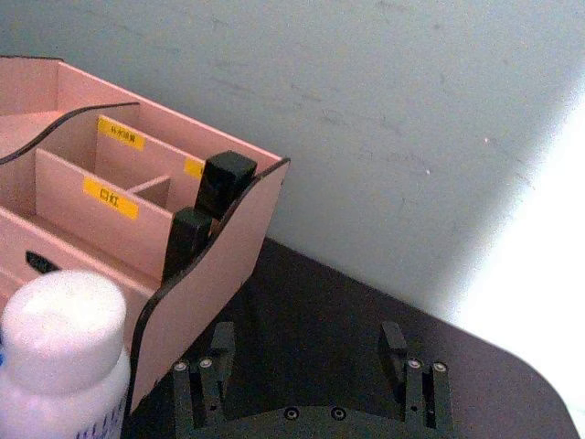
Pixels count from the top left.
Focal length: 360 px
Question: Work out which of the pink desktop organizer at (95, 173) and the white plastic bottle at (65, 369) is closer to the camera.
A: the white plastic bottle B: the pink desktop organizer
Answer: A

